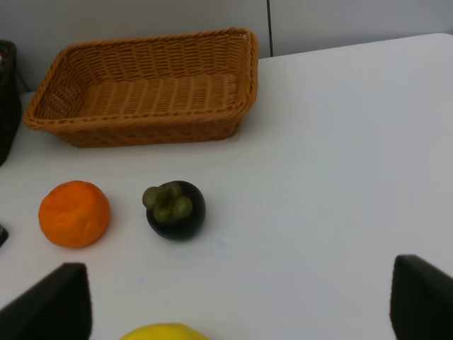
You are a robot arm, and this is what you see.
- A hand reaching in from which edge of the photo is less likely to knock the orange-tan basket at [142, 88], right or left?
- Right.
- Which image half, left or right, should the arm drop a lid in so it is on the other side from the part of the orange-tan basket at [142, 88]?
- Right.
